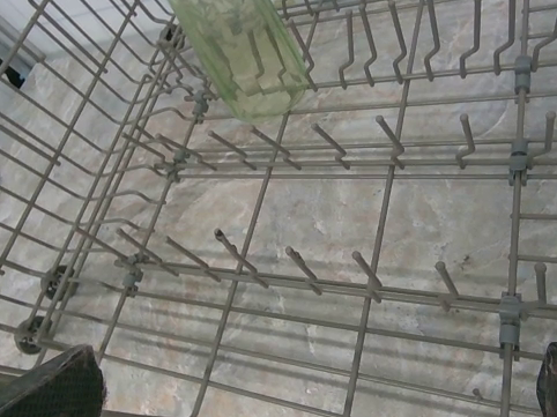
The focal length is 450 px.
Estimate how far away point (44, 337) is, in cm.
42.8
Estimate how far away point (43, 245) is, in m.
0.511
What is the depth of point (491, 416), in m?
0.273
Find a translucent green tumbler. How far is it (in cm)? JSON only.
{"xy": [239, 38], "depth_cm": 33.9}
